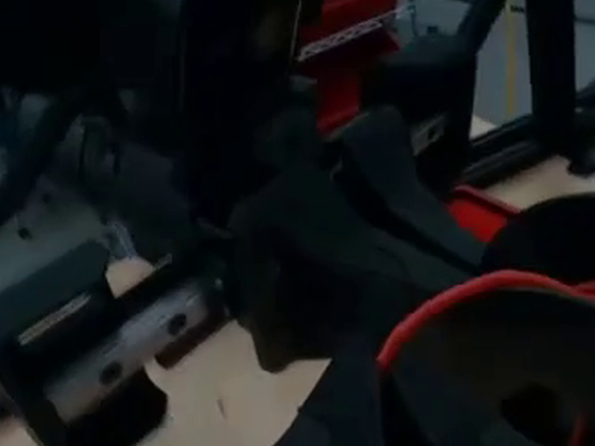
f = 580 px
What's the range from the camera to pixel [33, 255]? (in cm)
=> 266.1 centimeters
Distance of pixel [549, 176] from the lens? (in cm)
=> 58.7 centimeters
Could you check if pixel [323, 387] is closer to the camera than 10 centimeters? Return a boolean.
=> true
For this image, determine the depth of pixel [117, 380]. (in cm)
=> 14.3 centimeters
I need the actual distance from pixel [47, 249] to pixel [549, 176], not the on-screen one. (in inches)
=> 97.7 inches
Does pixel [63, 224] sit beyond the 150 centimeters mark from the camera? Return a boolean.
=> true
